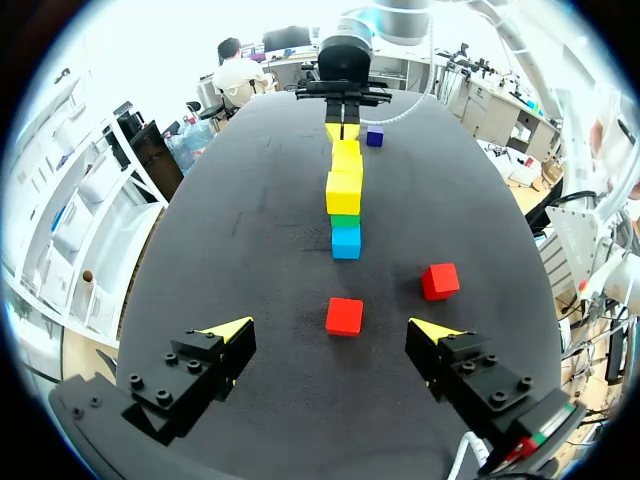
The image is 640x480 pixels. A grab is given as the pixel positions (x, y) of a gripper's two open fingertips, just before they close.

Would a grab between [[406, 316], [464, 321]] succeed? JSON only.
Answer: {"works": false, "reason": "misses"}

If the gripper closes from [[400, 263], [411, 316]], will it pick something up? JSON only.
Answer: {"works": false, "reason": "misses"}

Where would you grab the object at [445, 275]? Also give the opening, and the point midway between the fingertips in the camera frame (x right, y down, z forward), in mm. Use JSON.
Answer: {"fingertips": [[407, 287], [463, 293]], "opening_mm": 71, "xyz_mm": [118, 50, 207]}

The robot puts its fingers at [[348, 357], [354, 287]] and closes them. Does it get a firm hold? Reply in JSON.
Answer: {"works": true}

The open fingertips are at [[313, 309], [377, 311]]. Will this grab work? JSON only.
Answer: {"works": true}

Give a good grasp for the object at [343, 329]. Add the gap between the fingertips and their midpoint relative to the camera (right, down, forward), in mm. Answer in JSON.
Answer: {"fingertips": [[318, 317], [370, 322]], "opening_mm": 52, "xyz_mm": [14, 74, 198]}

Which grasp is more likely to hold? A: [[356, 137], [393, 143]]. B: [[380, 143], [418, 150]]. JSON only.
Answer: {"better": "A", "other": "finger_hits_object"}

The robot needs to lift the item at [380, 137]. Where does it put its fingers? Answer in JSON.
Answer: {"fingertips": [[361, 138], [386, 141]]}

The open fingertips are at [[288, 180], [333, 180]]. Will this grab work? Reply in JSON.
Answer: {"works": false, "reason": "finger_hits_object"}

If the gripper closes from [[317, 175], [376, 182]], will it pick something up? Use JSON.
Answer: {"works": true}

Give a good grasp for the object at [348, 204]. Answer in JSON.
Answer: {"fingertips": [[323, 183], [370, 185]]}

